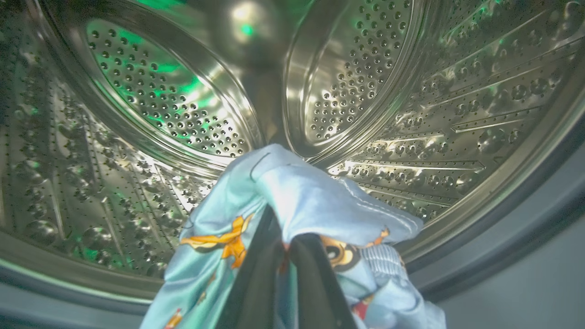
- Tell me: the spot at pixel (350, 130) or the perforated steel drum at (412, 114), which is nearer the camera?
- the perforated steel drum at (412, 114)
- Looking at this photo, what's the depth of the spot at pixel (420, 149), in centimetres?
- 30.1 centimetres
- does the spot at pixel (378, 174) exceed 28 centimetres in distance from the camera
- yes
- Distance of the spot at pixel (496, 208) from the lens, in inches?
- 5.1 inches
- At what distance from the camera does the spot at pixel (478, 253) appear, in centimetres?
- 12.8 centimetres
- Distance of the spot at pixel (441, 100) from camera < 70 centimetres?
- yes
